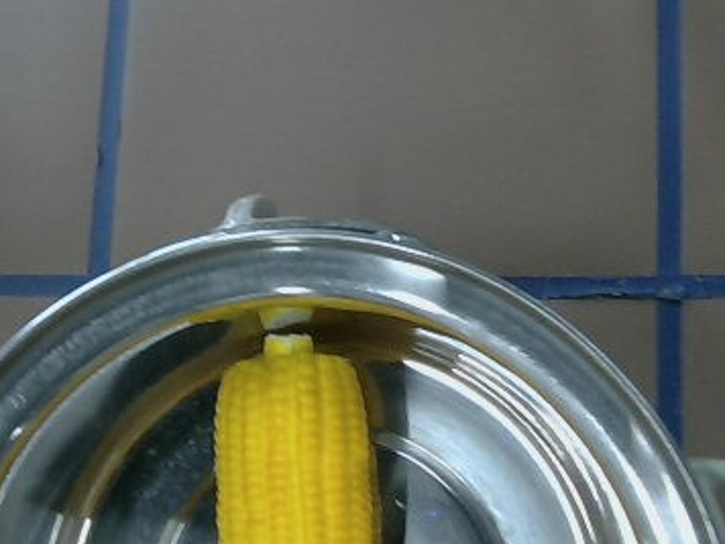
Pixel (402, 490) farther than pixel (375, 300) by?

Pixel (402, 490) is 70mm farther back.

Pixel (691, 104) farther than pixel (414, 534) by?

Pixel (691, 104) is 58mm farther back.

Need depth of pixel (51, 133) from the camera.

Close to 427mm.

distance from pixel (135, 56) to pixel (402, 490)?

Roughly 229mm.

Need depth of pixel (178, 139) from the camera.

Depth: 420mm.

Checking: how far is pixel (135, 56) from my camera right now?

Approximately 429mm.

